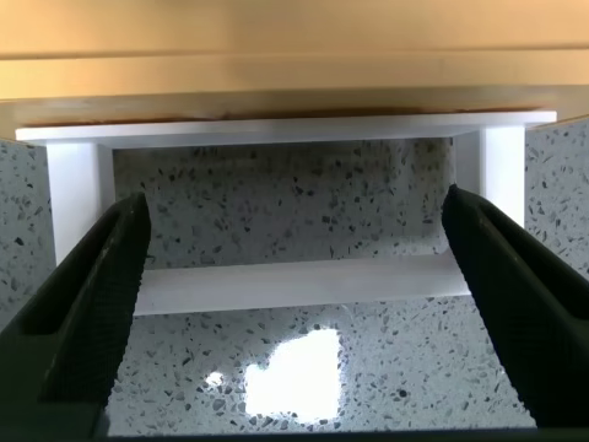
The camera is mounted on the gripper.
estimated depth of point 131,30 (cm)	8.1
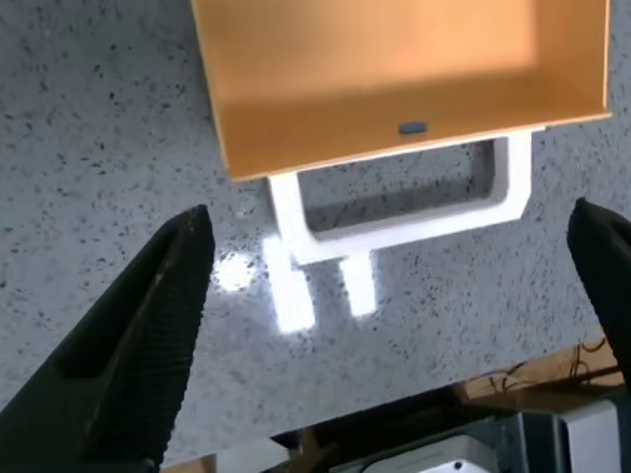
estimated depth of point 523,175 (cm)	26.4
